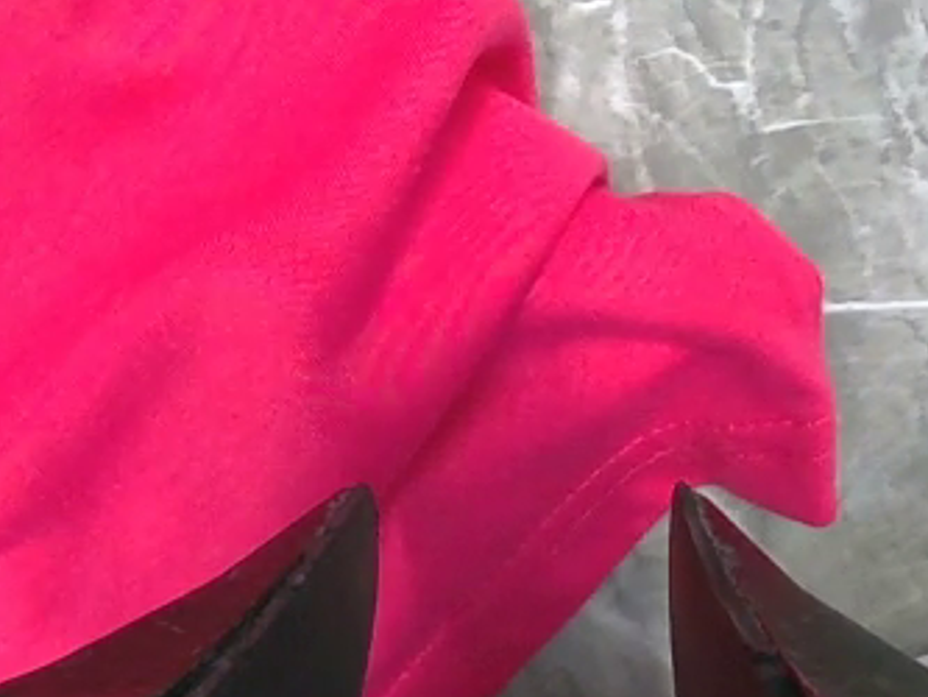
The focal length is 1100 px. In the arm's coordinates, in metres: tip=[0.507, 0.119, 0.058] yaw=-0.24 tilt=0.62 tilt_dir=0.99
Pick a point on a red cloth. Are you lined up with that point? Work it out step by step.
Red cloth: pixel (118, 204)
Going straight down, the gripper lands at: (493, 464)
Error right in the image ≈ -0.052 m
Error up in the image ≈ 0.040 m
Image right, in the arm's axes = (cos(yaw), sin(yaw)) = (cos(-0.24), sin(-0.24)) = (0.971, -0.238)
Image up, in the arm's axes = (-sin(yaw), cos(yaw)) = (0.238, 0.971)
Move = error right × image right + error up × image up = -0.052 × (0.971, -0.238) + 0.040 × (0.238, 0.971) = (-0.041, 0.051) m
Target = tip + move = (0.507, 0.119) + (-0.041, 0.051) = (0.466, 0.170) m
Length of the move = √((-0.041)² + 0.051²) = 0.065 m
Lined up (within 0.02 m)? 0.065 ≥ 0.02, so no
